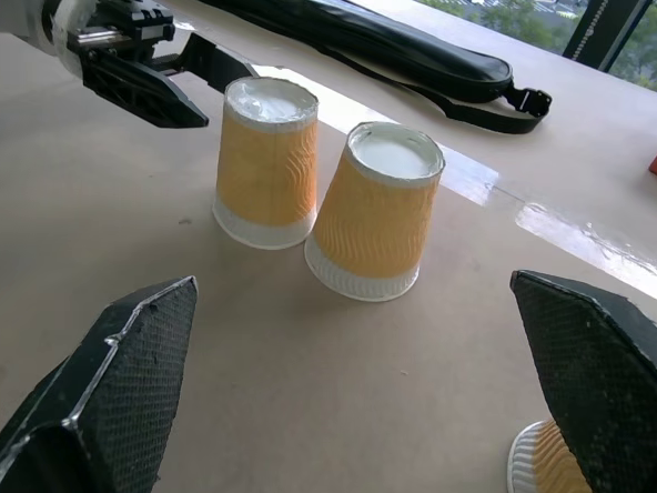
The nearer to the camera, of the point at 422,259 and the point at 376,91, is the point at 422,259.
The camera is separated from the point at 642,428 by 64 mm.
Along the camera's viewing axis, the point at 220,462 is 188 mm out.
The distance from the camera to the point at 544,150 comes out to 422 mm.
